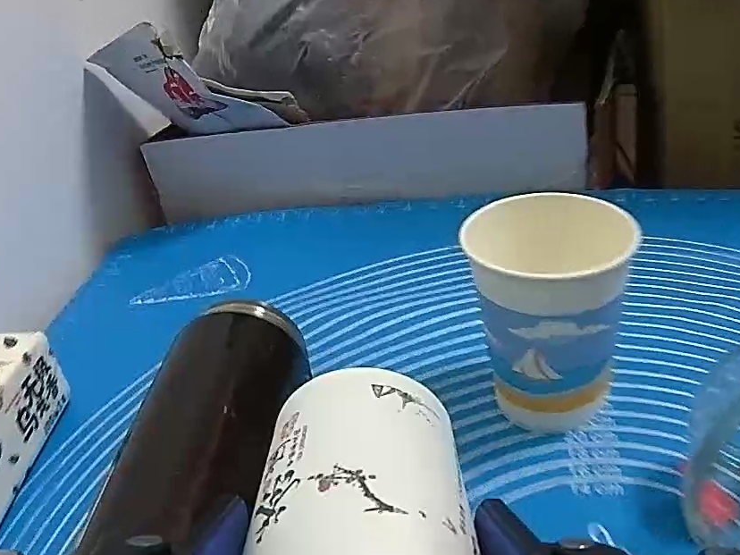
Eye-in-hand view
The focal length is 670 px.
### If this image were projected onto a thin translucent screen, which side of the dark bottle at column 202, row 432 would the blue-and-white paper cup at column 550, row 315 seem to be on, left or right, to someone standing behind the screen? Return JSON.
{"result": "left"}

### Starting at the dark bottle at column 202, row 432 and applying the offset to the blue-and-white paper cup at column 550, row 315 twice, on which side of the blue-and-white paper cup at column 550, row 315 do you land, right or left? Return JSON.
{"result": "right"}

